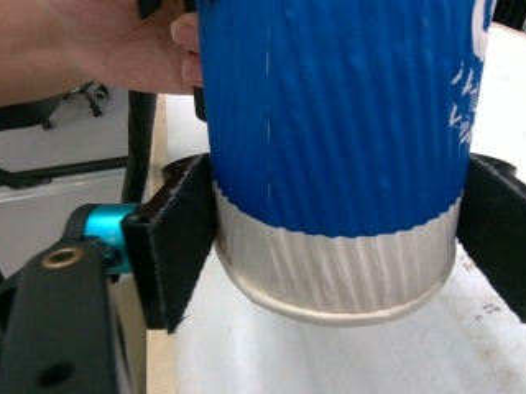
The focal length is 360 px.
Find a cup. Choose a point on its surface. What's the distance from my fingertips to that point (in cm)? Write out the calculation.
Where the fingertips would meet: at (333, 217), depth ≈ 11.2 cm
Cup: at (336, 148), depth ≈ 7.3 cm
Ahead = object depth − fingertip depth = 7.3 − 11.2 = -3.9 cm
Right of the fingertips ≈ -0.3 cm
Down from the fingertips ≈ -1.6 cm
Straight-line distance = √(ahead² + right² + down²) = √((-3.9)² + (-0.3)² + (-1.6)²) = 4.2 cm
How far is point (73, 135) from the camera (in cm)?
165.1
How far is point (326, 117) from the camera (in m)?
0.07
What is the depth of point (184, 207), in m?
0.09
